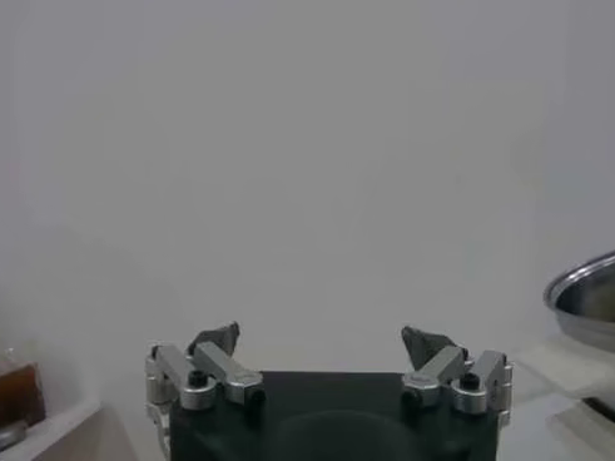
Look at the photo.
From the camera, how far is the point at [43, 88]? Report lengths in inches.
25
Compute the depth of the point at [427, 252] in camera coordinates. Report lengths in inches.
24
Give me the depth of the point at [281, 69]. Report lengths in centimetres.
62
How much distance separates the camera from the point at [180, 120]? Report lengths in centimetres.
63
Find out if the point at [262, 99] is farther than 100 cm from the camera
no
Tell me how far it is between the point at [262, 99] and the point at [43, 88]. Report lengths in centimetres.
35
